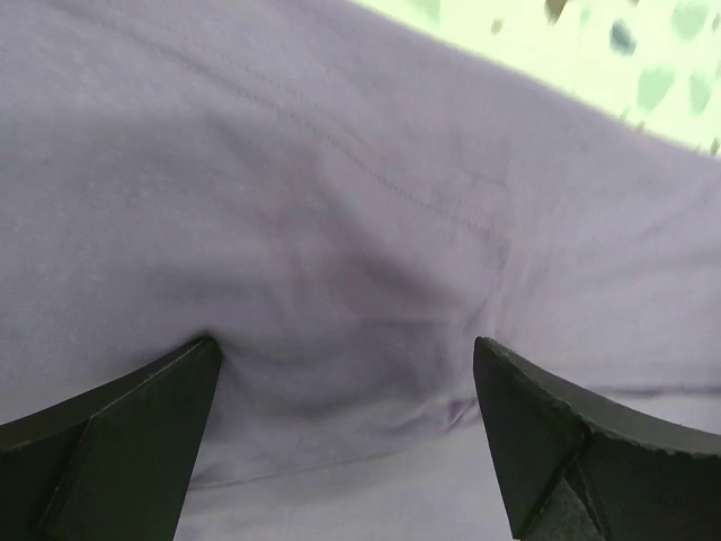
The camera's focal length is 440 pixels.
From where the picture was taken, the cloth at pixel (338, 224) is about 6.2 inches away.
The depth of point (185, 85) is 5.3 inches.
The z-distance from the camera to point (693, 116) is 8.0 inches.
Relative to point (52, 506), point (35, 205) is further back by 2.3 inches.
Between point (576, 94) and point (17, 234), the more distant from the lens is point (576, 94).
